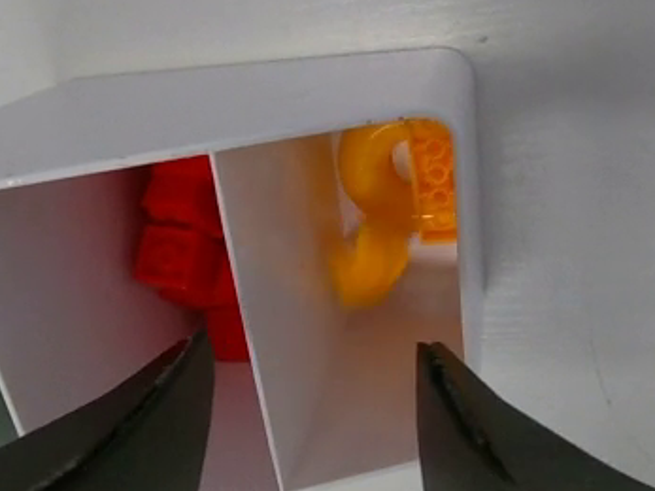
Input: Which one is closer up, point (270, 95) or point (235, 316)?
Output: point (270, 95)
Input: What's the distance to the white tray at (212, 110) from the camera position? Roughly is fine.
Output: 18 cm
Input: how far between point (372, 42) and point (270, 95)
Roughly is fine.
Output: 5 cm
Input: What is the depth value of point (301, 6)? Roughly is fine.
Output: 23 cm
Input: Which sits in front relative to the camera, point (76, 365) or point (372, 42)?
Output: point (76, 365)
Input: Please tell me the depth of point (580, 119) as seen from the camera. Roughly is fine.
Output: 22 cm
Input: Distance of point (6, 152) from the lens? Roughly is fine.
Output: 17 cm
